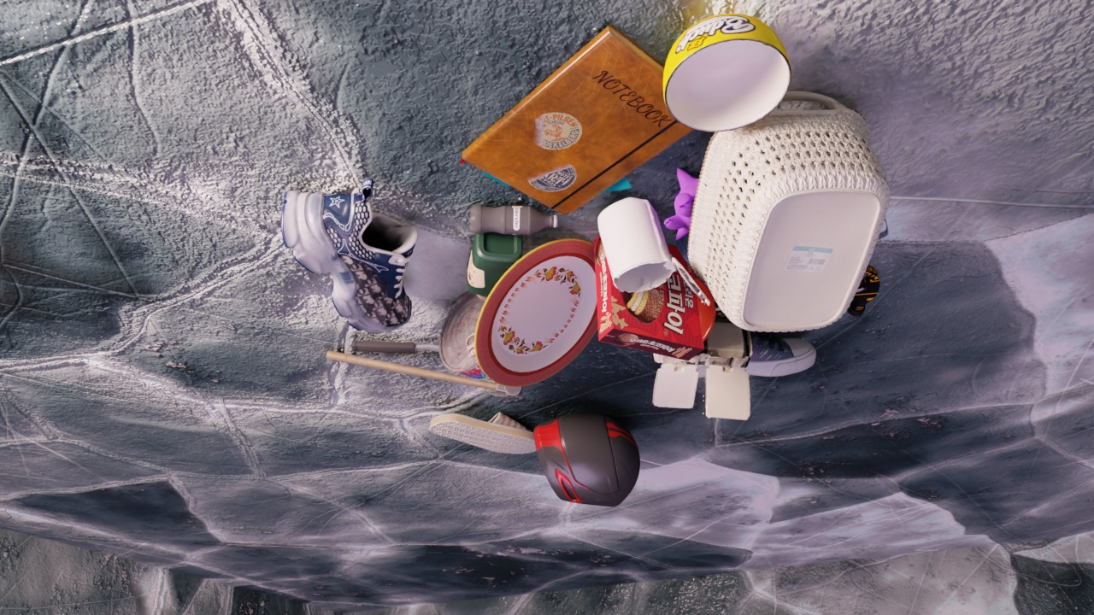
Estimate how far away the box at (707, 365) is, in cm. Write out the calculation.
Edge pixels: (719, 320), (718, 418)
Physical size parallel to the image plane ≈ 14.7 cm
Size in pixels = √((719 - 718)² + (418 - 320)²) = 98 px
Focal length ≈ 780 px
Depth = focal length · physical size / size in pixels = 780 · 14.7 / 98 = 117.0 cm
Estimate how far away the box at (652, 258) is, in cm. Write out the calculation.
Edge pixels: (642, 199), (707, 305)
Physical size parallel to the image plane ≈ 15.0 cm
Size in pixels = √((707 - 642)² + (305 - 199)²) = 124 px
Depth = focal length · physical size / size in pixels = 780 · 15.0 / 124 = 94.4 cm
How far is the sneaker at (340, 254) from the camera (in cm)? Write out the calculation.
Edge pixels: (291, 191), (400, 326)
Physical size parallel to the image plane ≈ 22.3 cm
Size in pixels = √((400 - 291)² + (326 - 191)²) = 174 px
Depth = focal length · physical size / size in pixels = 780 · 22.3 / 174 = 100.0 cm
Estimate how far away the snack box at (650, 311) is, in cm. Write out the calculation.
Edge pixels: (596, 308), (716, 308)
Physical size parallel to the image plane ≈ 15.5 cm
Size in pixels = 716 - 596 = 120 px
Depth = focal length · physical size / size in pixels = 780 · 15.5 / 120 = 100.8 cm
